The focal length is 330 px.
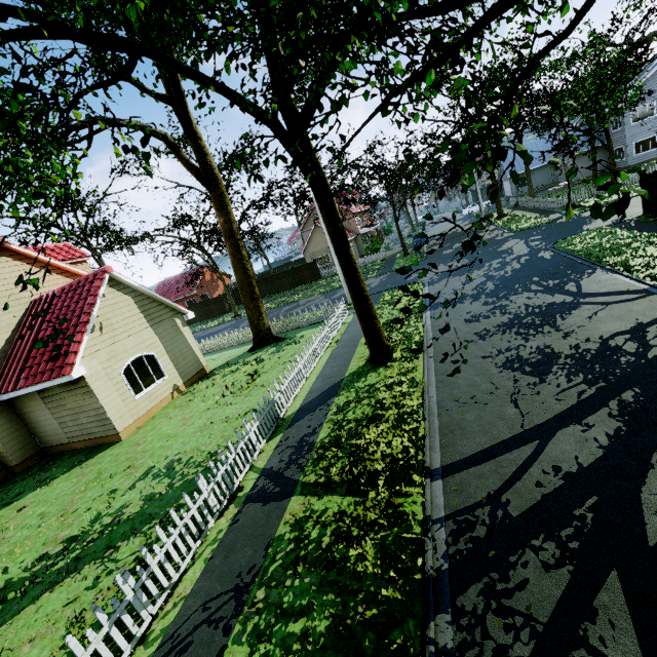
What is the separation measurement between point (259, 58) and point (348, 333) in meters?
12.5

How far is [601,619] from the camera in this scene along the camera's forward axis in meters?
3.66

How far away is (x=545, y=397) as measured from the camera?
7.27m

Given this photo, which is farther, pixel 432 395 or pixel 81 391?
pixel 81 391

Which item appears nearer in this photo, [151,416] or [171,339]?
[151,416]

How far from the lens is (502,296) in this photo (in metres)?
14.0

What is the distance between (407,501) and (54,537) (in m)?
9.18

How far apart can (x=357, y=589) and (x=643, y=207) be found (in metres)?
22.8

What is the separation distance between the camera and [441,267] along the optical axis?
23375 mm

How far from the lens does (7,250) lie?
15.4m

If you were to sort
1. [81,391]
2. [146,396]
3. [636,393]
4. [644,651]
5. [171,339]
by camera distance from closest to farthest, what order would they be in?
[644,651]
[636,393]
[81,391]
[146,396]
[171,339]

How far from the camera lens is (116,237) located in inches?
1146

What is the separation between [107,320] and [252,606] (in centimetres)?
1274

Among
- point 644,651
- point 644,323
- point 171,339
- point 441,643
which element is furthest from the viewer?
point 171,339

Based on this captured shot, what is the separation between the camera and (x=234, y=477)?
25.9 feet

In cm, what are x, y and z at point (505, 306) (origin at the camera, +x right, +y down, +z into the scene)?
(691, -86, 1282)

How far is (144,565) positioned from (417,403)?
697 cm

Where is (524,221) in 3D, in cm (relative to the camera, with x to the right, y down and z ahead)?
(1688, -926, 2836)

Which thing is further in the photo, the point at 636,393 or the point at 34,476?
the point at 34,476

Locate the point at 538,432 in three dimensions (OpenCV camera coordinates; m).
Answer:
(4.11, 2.04, 6.43)

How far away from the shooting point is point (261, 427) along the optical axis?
30.6 feet

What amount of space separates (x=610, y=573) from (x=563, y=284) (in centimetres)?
1151

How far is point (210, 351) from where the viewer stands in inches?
928
